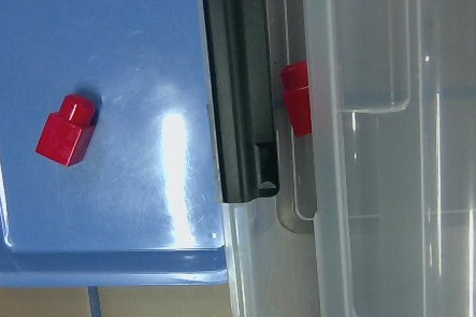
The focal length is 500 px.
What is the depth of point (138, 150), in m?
0.45
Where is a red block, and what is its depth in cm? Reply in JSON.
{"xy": [68, 130], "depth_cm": 41.8}
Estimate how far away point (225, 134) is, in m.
0.27
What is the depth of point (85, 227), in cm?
46.8
